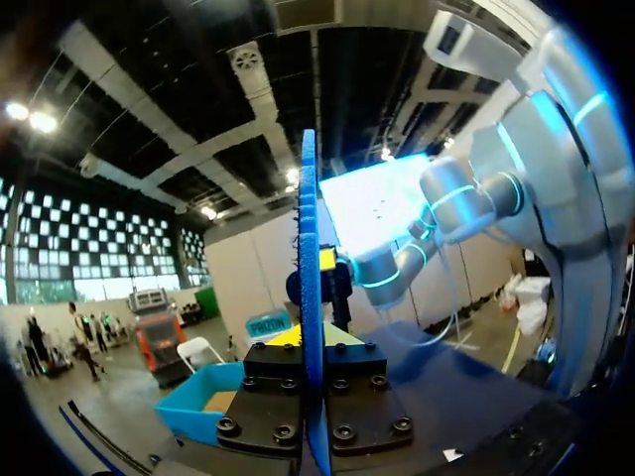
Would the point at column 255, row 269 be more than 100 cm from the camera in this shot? Yep
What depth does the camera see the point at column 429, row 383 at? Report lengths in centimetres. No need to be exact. 43 cm
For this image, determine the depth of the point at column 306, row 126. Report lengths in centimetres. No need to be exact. 481 cm
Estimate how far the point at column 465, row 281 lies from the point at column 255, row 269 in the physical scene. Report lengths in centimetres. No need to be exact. 263 cm
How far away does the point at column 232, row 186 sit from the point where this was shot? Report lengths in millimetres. 6215 mm
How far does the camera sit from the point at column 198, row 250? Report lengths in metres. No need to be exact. 7.33 m
